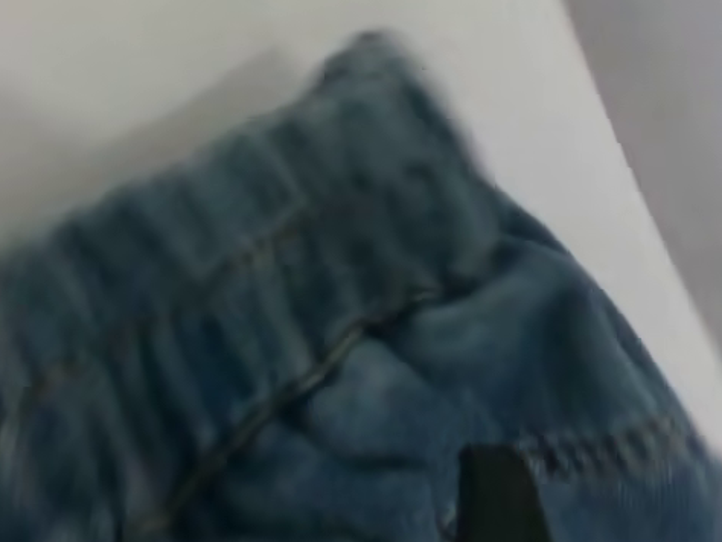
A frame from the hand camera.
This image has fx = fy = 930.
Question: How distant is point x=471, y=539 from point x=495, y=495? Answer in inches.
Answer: 0.4

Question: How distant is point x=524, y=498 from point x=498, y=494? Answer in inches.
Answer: 0.1

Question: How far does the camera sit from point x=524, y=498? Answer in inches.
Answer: 4.3

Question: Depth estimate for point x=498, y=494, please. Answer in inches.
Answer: 4.3

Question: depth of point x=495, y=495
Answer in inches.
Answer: 4.3

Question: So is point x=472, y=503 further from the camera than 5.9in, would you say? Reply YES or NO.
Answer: NO.

